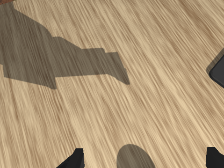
**Quick one: depth of the point at (82, 110)?**
Depth: 25.0 centimetres.

**Quick one: depth of the point at (98, 52)?**
Depth: 28.6 centimetres.

**Quick one: depth of the point at (209, 137)?**
Depth: 23.1 centimetres.

